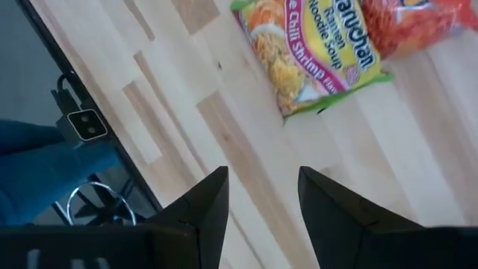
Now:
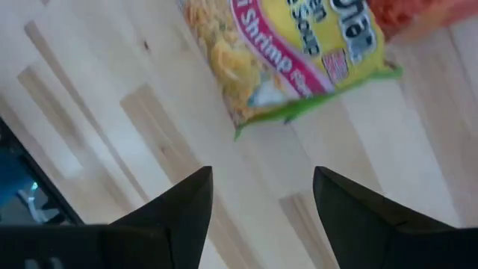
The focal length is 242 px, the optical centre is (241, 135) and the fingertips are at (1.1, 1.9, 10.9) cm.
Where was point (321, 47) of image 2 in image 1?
[343, 63]
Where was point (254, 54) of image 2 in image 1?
[300, 68]
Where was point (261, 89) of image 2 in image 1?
[303, 90]
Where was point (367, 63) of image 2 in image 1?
[370, 72]
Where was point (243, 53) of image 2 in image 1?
[292, 68]
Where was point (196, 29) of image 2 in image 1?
[260, 54]
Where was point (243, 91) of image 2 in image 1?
[292, 92]
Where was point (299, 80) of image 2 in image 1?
[328, 84]
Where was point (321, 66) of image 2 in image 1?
[342, 75]
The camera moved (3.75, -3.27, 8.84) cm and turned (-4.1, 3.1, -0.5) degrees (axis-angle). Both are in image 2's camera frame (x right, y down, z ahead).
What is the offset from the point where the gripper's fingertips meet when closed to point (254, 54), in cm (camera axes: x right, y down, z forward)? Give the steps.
Match in image 1: (300, 68)
Lens distortion: small
Corrected for the turn = (300, 68) rotated by (4.1, -3.1, 0.5) degrees = (288, 50)
Shift in x = 288 − 254 = 34 px
Pixels from centre = 288 − 241 = 47 px
Depth = (focal length × move right − pixels from centre × move ahead) ÷ shift = (242 × 3.75 − 47 × 8.84) ÷ 34 = (907.5 − 415.48) ÷ 34 = 492.02 ÷ 34 = 14.5 cm
Right of the camera = (x − centre x) × depth ÷ focal length = (254 − 241) × 14.5 ÷ 242 = 0.8 cm
Down from the camera = (y − centre y) × depth ÷ focal length = (54 − 135) × 14.5 ÷ 242 = -4.9 cm
From the fingertips = (right, down, depth) − fingertips = (0.8, -4.9, 14.5) − (1.1, 1.9, 10.9) = (-0.3, -6.8, 3.6) cm
Between the fingers? no
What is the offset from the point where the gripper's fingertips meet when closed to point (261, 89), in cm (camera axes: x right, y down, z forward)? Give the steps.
Match in image 1: (303, 90)
Lens distortion: small
Corrected for the turn = (303, 90) rotated by (4.1, -3.1, 0.5) degrees = (291, 73)
Shift in x = 291 − 261 = 30 px
Pixels from centre = 291 − 241 = 50 px
Depth = (focal length × move right − pixels from centre × move ahead) ÷ shift = (242 × 3.75 − 50 × 8.84) ÷ 30 = (907.5 − 442) ÷ 30 = 465.5 ÷ 30 = 15.5 cm
Right of the camera = (x − centre x) × depth ÷ focal length = (261 − 241) × 15.5 ÷ 242 = 1.3 cm
Down from the camera = (y − centre y) × depth ÷ focal length = (89 − 135) × 15.5 ÷ 242 = -2.9 cm
From the fingertips = (right, down, depth) − fingertips = (1.3, -2.9, 15.5) − (1.1, 1.9, 10.9) = (0.2, -4.8, 4.6) cm
Between the fingers? no
